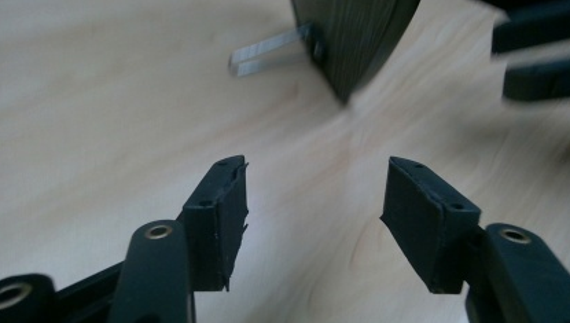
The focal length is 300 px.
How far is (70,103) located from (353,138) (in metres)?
0.19

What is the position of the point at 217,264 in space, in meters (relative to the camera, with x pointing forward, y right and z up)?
(0.072, -0.016, -0.025)

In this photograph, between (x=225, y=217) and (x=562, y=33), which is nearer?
(x=225, y=217)

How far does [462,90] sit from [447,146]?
78mm

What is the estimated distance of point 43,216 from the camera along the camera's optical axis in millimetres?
144

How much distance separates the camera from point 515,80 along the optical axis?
0.15 metres

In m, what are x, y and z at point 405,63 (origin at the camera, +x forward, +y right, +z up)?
(0.267, 0.109, 0.088)

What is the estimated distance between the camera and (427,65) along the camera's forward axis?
0.27 m

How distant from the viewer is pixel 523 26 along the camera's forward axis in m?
0.18

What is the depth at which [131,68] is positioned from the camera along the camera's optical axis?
0.22 meters

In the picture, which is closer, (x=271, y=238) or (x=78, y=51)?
(x=271, y=238)

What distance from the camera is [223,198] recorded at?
73 mm

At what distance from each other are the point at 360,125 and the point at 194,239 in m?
0.16

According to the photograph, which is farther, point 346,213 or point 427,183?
point 346,213

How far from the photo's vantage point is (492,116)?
9.09 inches

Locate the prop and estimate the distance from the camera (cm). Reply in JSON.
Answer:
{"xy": [271, 52], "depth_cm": 25.7}

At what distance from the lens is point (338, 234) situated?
15.4cm

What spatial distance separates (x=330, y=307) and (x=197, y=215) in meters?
0.09
